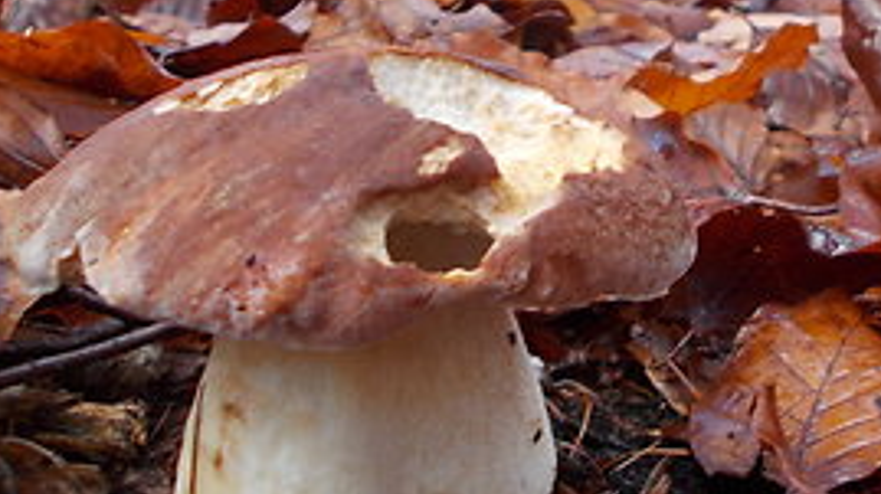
<question>What's the camera depth reading for the white mushroom stem?
[1] 150 millimeters
[2] 336 millimeters
[3] 225 millimeters
[4] 503 millimeters</question>
<answer>[3] 225 millimeters</answer>
